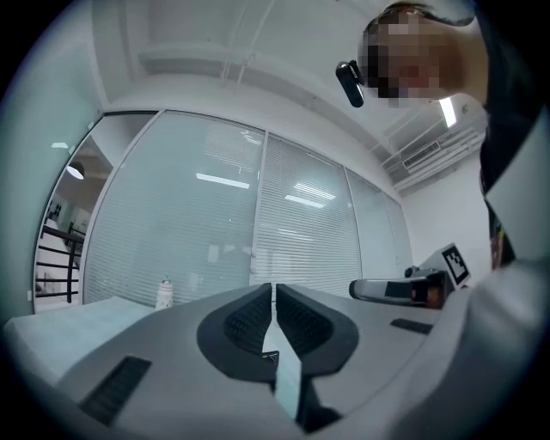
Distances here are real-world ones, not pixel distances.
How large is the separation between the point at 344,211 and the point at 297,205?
1.929 ft

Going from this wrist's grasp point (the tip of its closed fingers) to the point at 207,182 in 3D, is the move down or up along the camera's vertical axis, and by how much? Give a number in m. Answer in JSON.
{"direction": "up", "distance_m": 0.309}

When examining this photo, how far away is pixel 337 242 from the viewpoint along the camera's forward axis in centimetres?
109.2

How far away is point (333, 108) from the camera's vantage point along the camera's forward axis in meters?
1.74

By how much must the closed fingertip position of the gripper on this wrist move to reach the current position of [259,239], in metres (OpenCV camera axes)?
(-0.105, 0.073, 0.717)

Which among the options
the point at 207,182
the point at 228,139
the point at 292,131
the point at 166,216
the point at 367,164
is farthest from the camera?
the point at 367,164

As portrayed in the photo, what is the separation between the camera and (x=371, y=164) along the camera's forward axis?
214.0cm

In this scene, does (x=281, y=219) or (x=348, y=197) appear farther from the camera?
(x=348, y=197)

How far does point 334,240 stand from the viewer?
1.09 metres

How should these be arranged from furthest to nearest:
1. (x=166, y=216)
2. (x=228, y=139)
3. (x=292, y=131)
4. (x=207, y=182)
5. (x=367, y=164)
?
1. (x=367, y=164)
2. (x=292, y=131)
3. (x=228, y=139)
4. (x=207, y=182)
5. (x=166, y=216)

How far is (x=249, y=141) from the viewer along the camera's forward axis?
108.7 cm

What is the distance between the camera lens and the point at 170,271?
56.9 cm

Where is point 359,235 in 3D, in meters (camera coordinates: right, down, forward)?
(0.920, 0.175, 1.260)

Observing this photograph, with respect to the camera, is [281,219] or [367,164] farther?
[367,164]

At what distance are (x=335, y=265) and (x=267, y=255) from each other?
0.61 metres

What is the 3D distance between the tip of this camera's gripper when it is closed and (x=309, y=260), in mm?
887

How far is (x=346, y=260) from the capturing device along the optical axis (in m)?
1.07

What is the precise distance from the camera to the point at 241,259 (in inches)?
29.44

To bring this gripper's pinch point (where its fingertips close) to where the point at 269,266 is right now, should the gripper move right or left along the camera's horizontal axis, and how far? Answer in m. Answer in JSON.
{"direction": "left", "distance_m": 0.043}

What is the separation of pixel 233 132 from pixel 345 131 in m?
2.34

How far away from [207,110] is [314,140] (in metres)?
1.29

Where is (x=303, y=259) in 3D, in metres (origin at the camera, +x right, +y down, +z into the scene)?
(0.209, 0.286, 0.908)

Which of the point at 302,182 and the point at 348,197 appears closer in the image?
the point at 302,182

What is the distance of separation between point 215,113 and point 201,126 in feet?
0.76

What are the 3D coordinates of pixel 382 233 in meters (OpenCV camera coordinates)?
(1.527, 0.191, 1.522)

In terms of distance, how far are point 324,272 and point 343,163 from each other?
1455mm

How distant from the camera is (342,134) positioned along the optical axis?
2022mm
